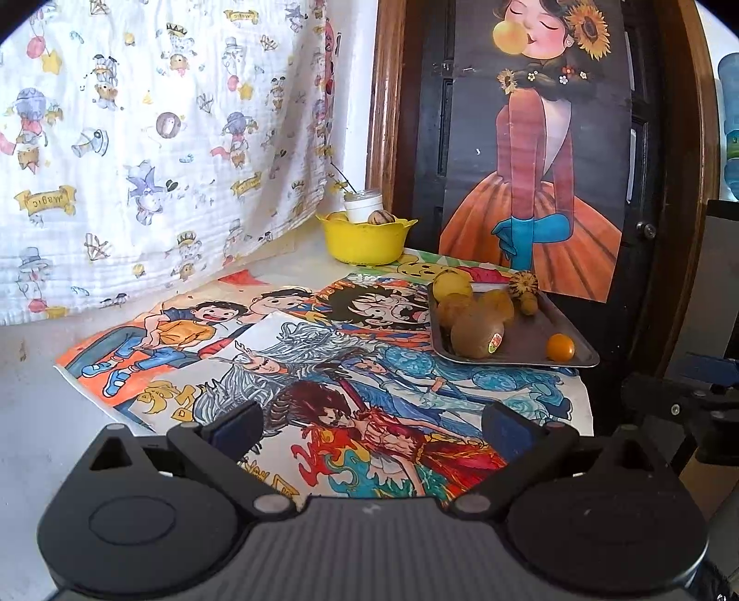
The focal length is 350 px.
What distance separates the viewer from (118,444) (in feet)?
0.23

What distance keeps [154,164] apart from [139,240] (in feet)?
0.29

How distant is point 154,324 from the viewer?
369 mm

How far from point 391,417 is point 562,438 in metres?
0.19

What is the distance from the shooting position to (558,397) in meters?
0.29

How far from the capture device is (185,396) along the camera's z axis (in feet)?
0.78

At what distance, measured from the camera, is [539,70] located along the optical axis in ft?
2.46

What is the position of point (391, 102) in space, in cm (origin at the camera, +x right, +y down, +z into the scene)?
(5.0, -54.8, 73.6)

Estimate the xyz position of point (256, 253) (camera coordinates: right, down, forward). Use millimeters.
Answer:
(-209, -121, 589)

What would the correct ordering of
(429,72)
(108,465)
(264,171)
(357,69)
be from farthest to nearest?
(429,72) → (357,69) → (264,171) → (108,465)

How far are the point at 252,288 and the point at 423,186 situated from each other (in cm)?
68.4

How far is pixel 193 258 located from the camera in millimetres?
408

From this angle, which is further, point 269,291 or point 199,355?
point 269,291

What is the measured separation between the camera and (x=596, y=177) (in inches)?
32.31

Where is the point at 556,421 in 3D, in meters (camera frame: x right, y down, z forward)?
(0.162, 0.088, 0.259)

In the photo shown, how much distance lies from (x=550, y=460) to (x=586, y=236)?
1.08 m

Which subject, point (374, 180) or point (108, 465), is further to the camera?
point (374, 180)

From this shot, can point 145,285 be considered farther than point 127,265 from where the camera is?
Yes

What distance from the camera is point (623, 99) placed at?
68.8cm

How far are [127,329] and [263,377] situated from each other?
0.684 feet

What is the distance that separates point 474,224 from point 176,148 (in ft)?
2.88

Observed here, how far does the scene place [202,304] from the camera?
1.475ft

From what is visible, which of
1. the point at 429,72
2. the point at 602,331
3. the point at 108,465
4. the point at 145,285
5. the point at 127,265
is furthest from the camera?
the point at 602,331
